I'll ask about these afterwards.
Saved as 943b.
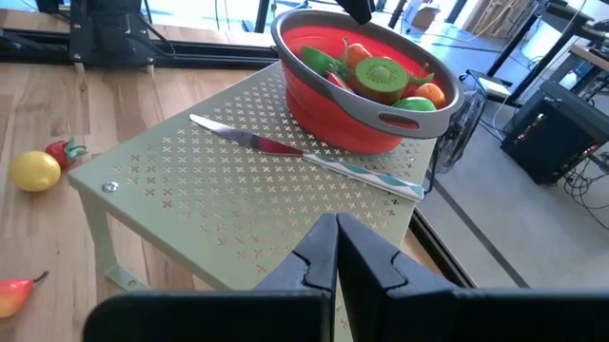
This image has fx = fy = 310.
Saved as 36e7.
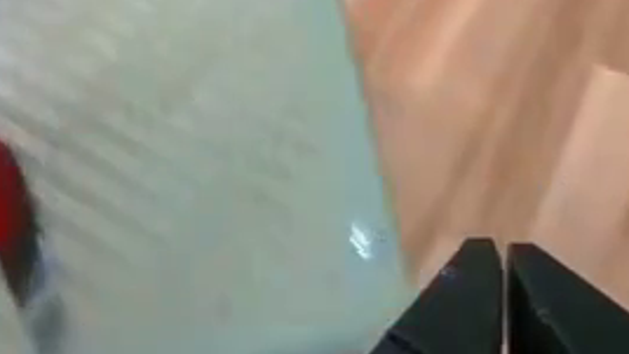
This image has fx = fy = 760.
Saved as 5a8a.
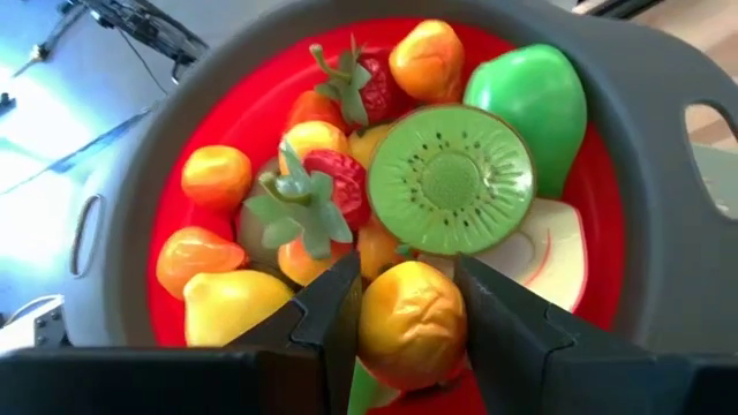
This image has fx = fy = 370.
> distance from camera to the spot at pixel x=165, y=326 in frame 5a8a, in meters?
I'd say 0.152 meters.
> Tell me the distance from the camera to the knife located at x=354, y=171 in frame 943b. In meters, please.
About 0.294 meters from the camera.
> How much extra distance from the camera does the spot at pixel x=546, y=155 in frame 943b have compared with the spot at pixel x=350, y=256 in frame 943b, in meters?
By about 2.287 meters.
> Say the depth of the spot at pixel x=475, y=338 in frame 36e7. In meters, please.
Depth: 0.074 meters.
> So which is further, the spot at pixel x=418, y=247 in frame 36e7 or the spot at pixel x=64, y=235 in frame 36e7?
The spot at pixel x=418, y=247 in frame 36e7.
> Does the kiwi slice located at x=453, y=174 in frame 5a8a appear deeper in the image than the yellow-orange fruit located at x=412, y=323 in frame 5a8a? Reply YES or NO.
YES
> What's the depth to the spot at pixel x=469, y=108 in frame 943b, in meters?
Around 1.813 meters.
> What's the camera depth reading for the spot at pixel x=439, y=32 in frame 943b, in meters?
Maybe 4.411 meters.
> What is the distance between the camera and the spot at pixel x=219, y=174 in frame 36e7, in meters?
0.253 meters.
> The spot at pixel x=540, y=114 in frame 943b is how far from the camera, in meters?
Somewhere near 2.392 meters.
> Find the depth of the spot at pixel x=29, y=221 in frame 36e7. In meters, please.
That's 0.254 meters.
